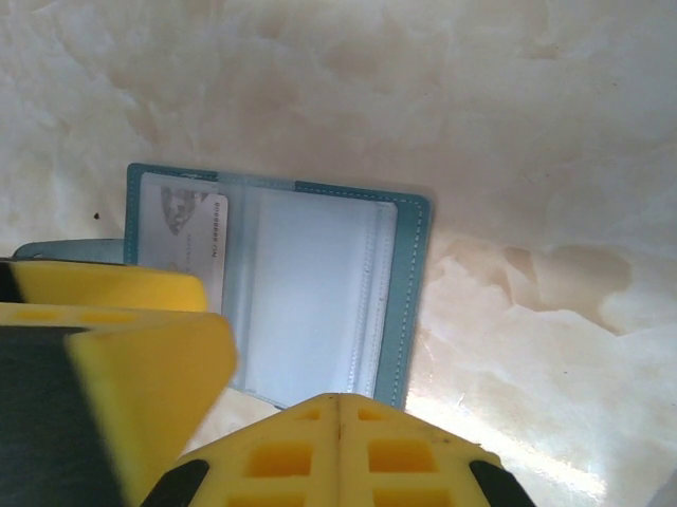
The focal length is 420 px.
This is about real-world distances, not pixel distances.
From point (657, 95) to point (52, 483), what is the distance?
0.179m

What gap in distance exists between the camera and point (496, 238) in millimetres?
150

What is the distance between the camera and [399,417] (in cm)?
7.8

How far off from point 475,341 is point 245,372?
4.21 inches

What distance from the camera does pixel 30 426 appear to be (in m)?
0.066

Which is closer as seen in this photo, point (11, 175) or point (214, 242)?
point (214, 242)

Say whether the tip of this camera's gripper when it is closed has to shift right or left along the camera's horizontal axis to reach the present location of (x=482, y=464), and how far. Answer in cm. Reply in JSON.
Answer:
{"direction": "right", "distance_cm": 2.1}

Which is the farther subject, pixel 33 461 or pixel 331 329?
pixel 331 329

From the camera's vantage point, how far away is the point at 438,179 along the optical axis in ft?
0.512

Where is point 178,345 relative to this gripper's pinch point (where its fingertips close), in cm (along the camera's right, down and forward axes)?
(-3.3, -1.7, -0.9)

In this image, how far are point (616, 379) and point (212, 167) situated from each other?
0.186 m

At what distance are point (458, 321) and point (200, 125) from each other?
14.8cm

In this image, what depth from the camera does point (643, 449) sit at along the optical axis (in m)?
0.138

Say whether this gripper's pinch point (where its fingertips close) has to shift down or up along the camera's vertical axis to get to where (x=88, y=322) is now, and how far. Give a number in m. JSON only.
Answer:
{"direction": "up", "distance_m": 0.022}

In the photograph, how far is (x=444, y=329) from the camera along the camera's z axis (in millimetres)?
162

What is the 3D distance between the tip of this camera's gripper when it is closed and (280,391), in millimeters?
105

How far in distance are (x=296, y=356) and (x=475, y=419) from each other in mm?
77

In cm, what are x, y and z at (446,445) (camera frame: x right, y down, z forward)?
(1.8, 3.1, 6.8)

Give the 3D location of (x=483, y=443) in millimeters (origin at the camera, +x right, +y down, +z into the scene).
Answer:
(56, 72, 160)

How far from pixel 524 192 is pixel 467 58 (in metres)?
0.052

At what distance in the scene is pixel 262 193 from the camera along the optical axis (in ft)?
0.615

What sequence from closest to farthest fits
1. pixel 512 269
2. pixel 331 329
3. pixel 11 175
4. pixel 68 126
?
pixel 512 269 → pixel 331 329 → pixel 68 126 → pixel 11 175

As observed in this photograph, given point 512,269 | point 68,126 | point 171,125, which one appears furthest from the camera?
point 68,126

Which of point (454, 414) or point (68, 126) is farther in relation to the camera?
point (68, 126)

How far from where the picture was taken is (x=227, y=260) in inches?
7.53

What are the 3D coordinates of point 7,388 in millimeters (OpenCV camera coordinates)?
(-52, 21, 65)

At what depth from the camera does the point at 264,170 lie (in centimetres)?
18.6
